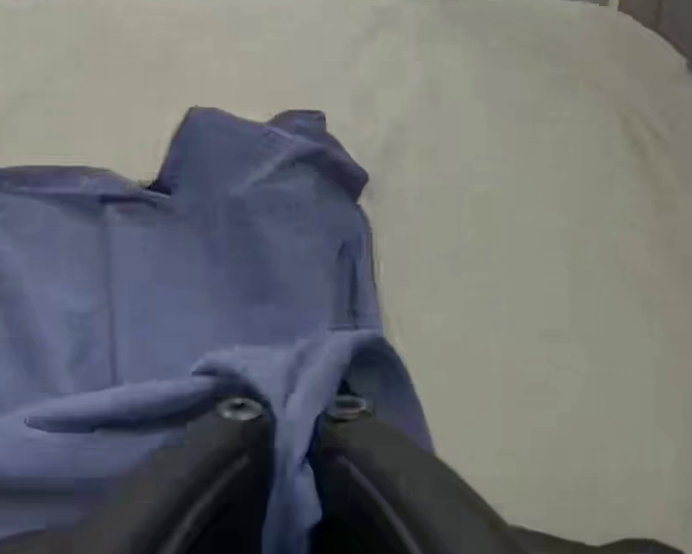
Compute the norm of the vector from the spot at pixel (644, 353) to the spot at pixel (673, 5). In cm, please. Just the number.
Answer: 68.1
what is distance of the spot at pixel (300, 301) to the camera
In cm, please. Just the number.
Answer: 31.1
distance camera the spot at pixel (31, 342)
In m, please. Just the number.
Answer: 0.273
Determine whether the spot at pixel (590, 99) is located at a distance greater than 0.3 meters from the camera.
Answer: Yes.
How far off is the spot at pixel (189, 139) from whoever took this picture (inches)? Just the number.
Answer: 14.6
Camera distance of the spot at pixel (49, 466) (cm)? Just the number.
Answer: 18.5
